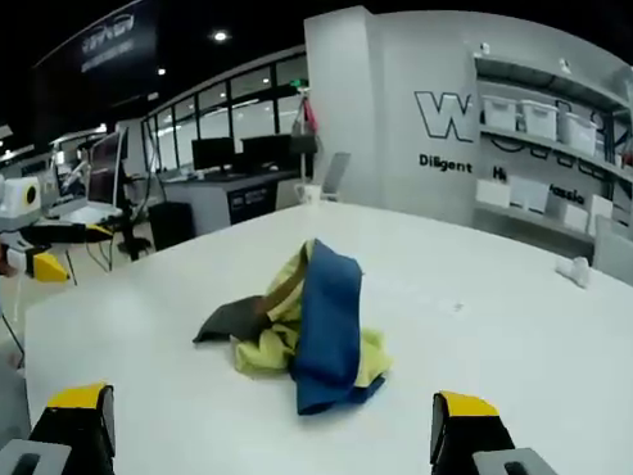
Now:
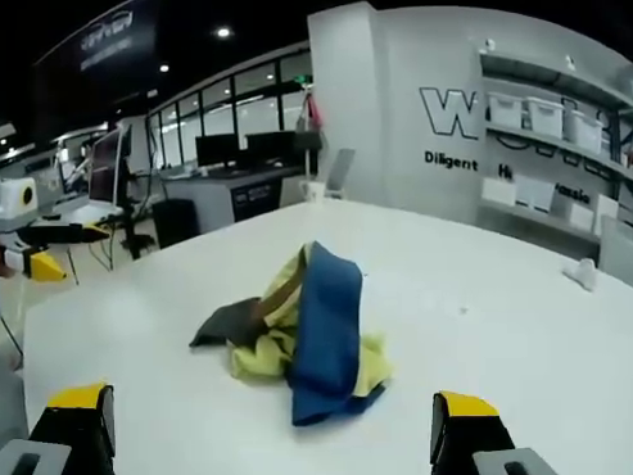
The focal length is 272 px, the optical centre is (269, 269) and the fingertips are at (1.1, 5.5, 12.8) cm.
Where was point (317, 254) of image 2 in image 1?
[318, 251]
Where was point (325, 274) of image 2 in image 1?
[326, 270]
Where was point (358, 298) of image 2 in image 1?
[358, 294]
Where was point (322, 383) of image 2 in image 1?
[326, 373]
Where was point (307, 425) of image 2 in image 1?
[312, 414]
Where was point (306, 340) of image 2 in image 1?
[309, 333]
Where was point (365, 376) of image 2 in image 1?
[365, 368]
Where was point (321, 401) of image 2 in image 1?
[325, 390]
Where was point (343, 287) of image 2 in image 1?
[344, 283]
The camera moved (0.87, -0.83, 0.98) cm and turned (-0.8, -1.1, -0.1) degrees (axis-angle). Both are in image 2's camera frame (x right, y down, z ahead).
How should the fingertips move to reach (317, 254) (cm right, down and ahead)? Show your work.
Same point in image 1: (318, 251)
Lens distortion: small
Corrected for the turn = (318, 251) rotated by (0.8, 1.1, 0.1) degrees = (323, 247)
Parallax in y = 247 - 254 = -7 px, too small to triangulate
Depth by eye ≈ 27.2 cm
Right of the camera = (x - centre x) · depth / focal length = (317 - 269) · 27.2 / 272 = 4.8 cm
Down from the camera = (y - centre y) · depth / focal length = (254 - 269) · 27.2 / 272 = -1.5 cm
From the fingertips = (right, down, depth) - fingertips = (4.8, -1.5, 27.2) - (1.1, 5.5, 12.8) = (3.7, -7.0, 14.4) cm
If I closed now, would that point be between the fingertips? no
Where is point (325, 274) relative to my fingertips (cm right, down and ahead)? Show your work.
Same point in image 1: (326, 270)
Lens distortion: small
Corrected for the turn = (326, 270) rotated by (0.8, 1.1, 0.1) degrees = (331, 266)
Parallax in y = 266 - 274 = -8 px, too small to triangulate
Depth by eye ≈ 26.1 cm
Right of the camera = (x - centre x) · depth / focal length = (325 - 269) · 26.1 / 272 = 5.4 cm
Down from the camera = (y - centre y) · depth / focal length = (274 - 269) · 26.1 / 272 = 0.5 cm
From the fingertips = (right, down, depth) - fingertips = (5.4, 0.5, 26.1) - (1.1, 5.5, 12.8) = (4.3, -5.0, 13.3) cm
If I closed now, would that point be between the fingertips? no
